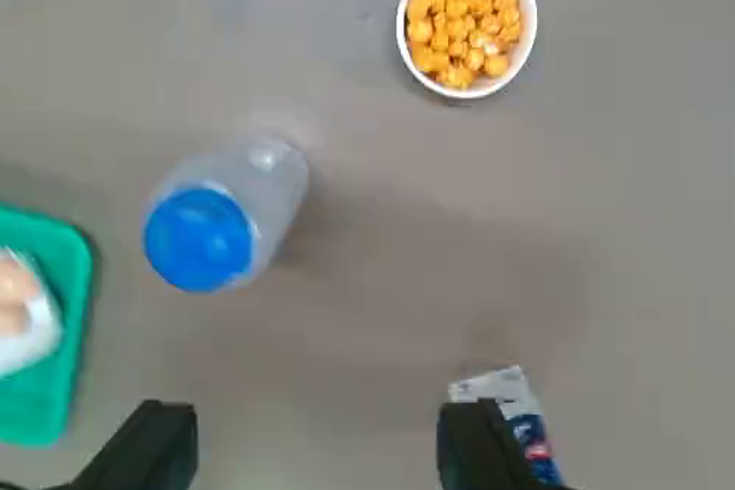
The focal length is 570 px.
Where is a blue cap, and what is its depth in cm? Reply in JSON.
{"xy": [197, 233], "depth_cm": 33.3}
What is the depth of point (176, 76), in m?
0.55
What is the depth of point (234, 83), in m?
0.55
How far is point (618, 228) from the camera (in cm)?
58.5
